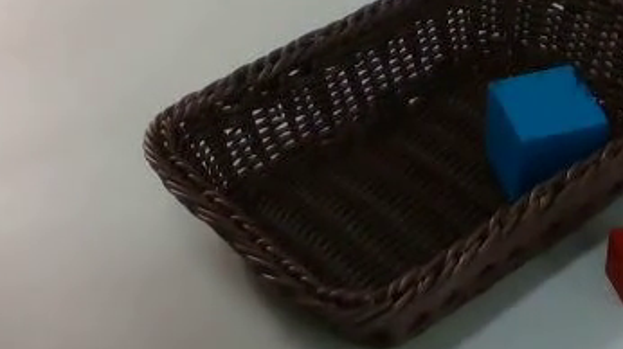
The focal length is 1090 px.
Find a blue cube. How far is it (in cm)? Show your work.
Pixel: (550, 125)
Opposite edges: (487, 151), (587, 90)
Span in pixels = sqrt((587 - 487)^2 + (151 - 90)^2) = 117 px
Actual span ≈ 6.4 cm
Depth = focal length * actual span / span in pixels = 1090 * 6.4 / 117 = 59.6 cm
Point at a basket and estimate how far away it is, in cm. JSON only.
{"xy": [334, 157], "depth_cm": 63.3}
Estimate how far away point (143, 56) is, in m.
0.73
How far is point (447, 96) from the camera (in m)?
0.67
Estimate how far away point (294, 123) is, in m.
0.62
